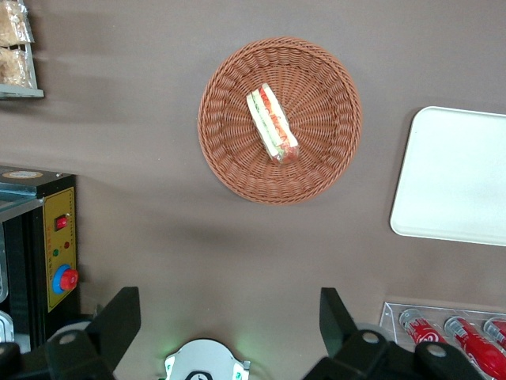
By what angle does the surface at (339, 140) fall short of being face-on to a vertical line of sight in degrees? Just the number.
50
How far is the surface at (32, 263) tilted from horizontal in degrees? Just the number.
30
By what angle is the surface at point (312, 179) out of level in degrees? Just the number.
46
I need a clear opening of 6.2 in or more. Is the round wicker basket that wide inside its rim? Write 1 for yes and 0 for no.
1
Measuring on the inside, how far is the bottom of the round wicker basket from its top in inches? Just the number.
1.7
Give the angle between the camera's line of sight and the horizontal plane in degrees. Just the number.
77
